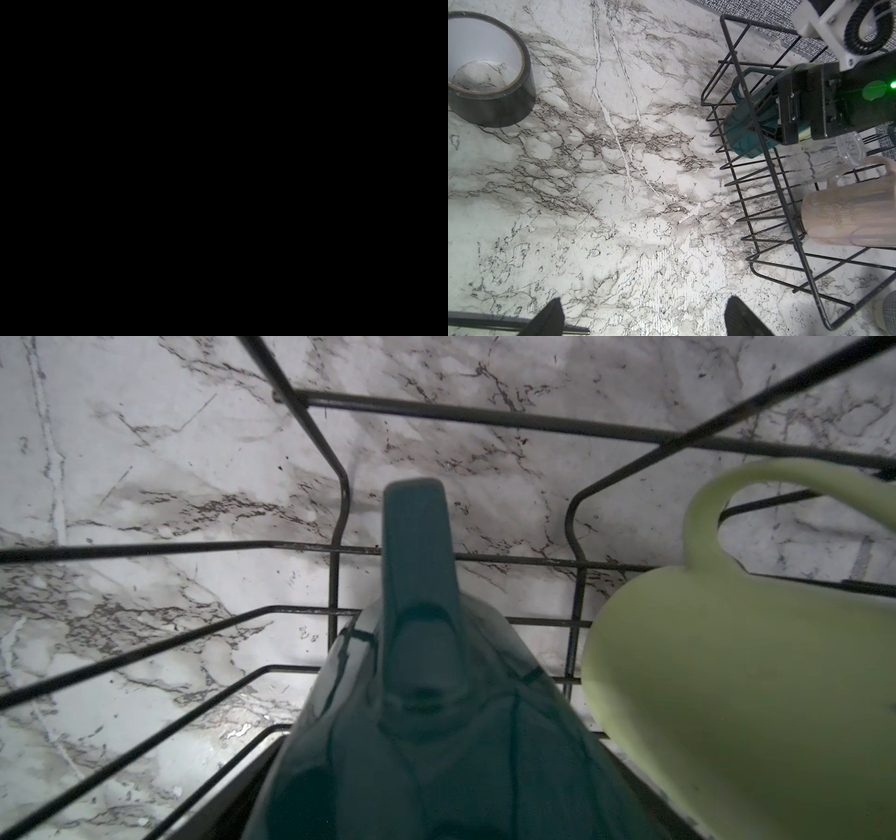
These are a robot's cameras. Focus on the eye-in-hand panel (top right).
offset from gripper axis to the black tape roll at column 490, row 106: left by 15 cm; up by 7 cm
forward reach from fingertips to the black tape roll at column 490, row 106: 16 cm
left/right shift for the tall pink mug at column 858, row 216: right by 30 cm
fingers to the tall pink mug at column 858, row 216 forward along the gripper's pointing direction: 17 cm
